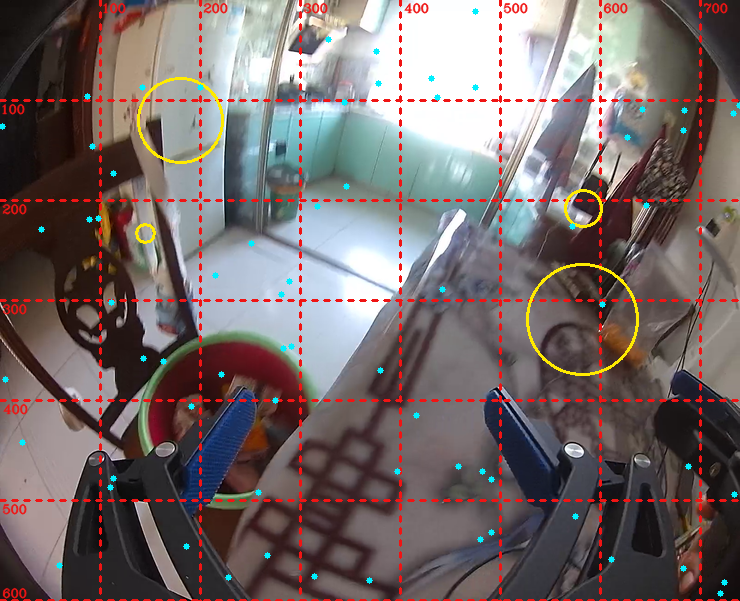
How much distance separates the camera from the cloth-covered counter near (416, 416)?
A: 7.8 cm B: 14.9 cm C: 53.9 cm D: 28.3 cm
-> D
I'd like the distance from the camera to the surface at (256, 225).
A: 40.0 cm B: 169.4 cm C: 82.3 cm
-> B
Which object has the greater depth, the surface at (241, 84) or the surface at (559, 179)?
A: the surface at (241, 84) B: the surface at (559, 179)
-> A
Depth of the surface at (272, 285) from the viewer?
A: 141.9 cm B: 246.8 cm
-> A
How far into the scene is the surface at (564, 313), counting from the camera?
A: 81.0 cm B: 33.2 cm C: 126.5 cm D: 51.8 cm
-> D
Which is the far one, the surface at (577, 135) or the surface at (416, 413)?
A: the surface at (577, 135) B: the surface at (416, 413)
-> A
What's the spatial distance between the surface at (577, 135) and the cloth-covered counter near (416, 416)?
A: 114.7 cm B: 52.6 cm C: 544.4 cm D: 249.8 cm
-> A
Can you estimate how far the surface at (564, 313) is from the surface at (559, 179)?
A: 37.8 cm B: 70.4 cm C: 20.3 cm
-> B
